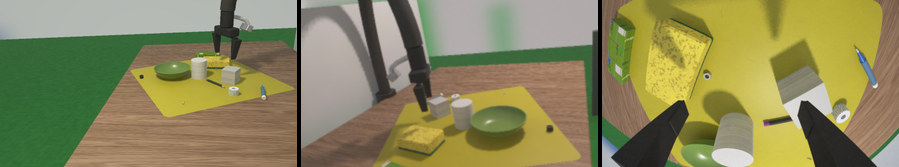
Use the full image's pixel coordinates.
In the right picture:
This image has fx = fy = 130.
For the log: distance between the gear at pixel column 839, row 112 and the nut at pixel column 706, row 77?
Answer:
21.7 cm
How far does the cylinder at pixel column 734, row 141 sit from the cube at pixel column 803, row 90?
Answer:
10.3 cm
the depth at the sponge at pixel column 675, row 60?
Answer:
12.7 cm
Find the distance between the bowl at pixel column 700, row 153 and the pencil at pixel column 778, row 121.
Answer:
20.1 cm
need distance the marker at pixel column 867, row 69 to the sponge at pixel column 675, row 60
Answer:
26.7 cm
